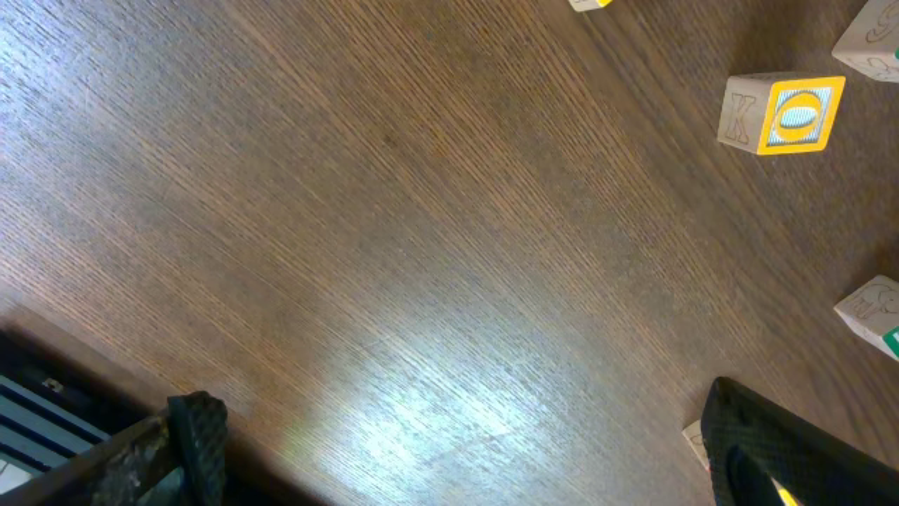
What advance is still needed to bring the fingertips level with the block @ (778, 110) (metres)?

0.124

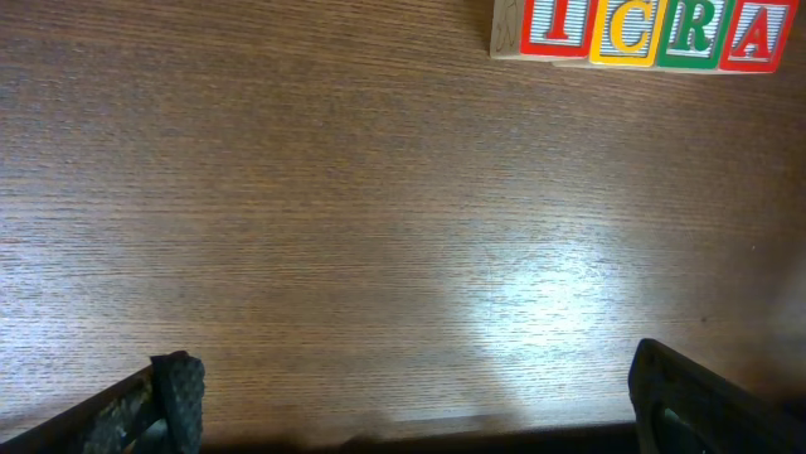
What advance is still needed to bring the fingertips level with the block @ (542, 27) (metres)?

0.103

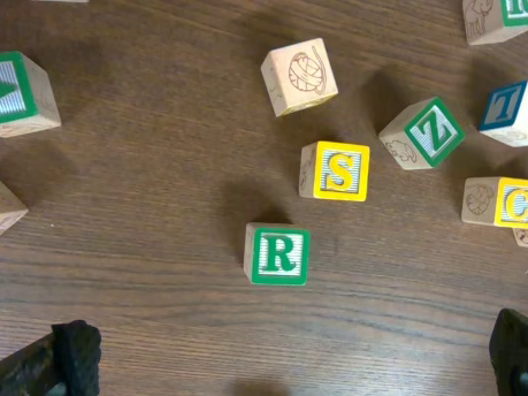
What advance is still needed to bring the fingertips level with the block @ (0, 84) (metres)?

0.102

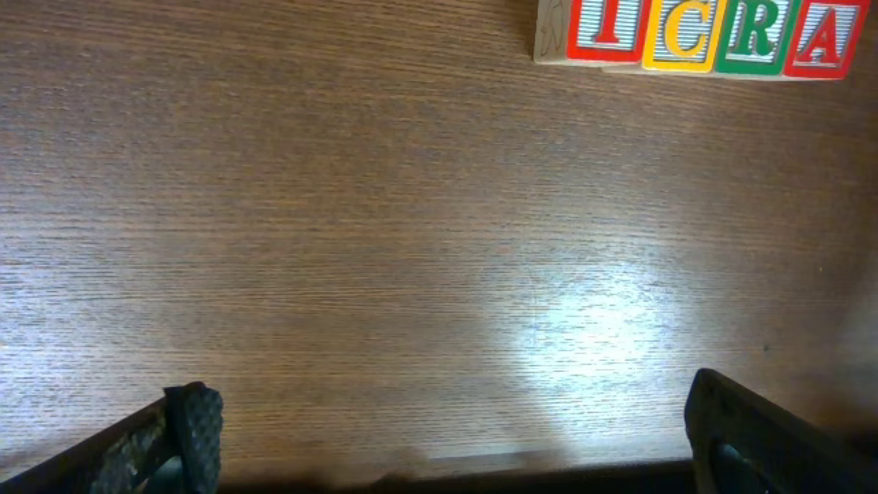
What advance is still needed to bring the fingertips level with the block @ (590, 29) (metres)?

0.103

